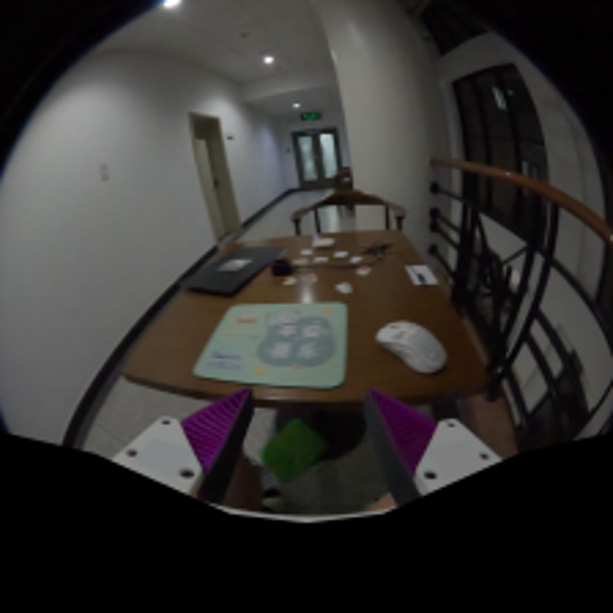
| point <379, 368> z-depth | 0.35 m |
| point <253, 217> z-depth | 4.42 m |
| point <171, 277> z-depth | 2.25 m |
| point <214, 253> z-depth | 3.11 m |
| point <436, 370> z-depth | 0.31 m |
